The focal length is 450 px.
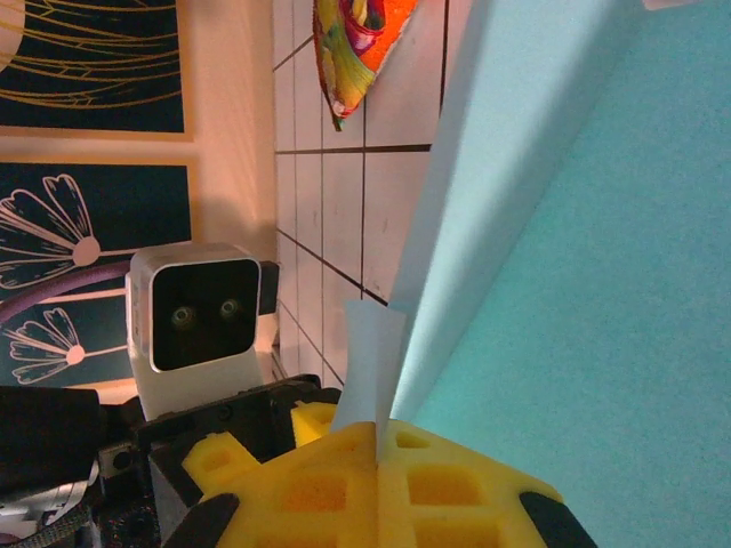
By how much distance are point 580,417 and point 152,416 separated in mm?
160

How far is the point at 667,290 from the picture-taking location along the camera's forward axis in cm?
12.5

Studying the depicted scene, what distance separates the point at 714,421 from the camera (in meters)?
0.116

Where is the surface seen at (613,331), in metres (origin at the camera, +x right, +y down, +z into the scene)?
(0.079, 0.017, 0.142)

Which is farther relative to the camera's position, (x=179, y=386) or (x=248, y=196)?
(x=248, y=196)

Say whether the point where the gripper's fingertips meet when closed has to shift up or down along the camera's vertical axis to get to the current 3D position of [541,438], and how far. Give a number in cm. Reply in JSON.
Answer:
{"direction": "down", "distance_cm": 2.8}

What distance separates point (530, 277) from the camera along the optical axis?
175 millimetres

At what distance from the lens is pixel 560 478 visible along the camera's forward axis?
16.8 centimetres

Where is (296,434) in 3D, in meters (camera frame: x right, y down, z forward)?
(-0.026, 0.059, 0.171)

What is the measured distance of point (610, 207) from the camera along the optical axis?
0.140 meters

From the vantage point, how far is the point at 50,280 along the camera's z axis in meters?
0.589

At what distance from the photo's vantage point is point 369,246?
32.1 centimetres

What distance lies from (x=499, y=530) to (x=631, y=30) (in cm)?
14.0

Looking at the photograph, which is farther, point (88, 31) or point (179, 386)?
point (88, 31)

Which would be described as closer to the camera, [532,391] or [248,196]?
[532,391]

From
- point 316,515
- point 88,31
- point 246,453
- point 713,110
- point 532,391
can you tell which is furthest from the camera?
point 88,31

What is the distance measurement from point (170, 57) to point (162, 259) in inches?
20.93

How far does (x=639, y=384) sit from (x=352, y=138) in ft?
0.848

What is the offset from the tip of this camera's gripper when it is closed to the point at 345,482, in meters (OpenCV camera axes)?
(-0.005, -0.004, -0.025)

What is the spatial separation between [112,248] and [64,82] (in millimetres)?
209

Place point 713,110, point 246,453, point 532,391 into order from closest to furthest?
point 713,110 → point 246,453 → point 532,391

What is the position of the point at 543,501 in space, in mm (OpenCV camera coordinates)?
(24, 30, 60)

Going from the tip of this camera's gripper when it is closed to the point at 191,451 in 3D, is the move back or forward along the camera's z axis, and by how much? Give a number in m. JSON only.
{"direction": "forward", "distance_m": 0.050}

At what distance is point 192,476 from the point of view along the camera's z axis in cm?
13.0

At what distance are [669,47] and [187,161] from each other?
600 mm

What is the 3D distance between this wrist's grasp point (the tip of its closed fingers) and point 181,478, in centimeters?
6.9

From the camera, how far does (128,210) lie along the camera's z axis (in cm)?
60.3
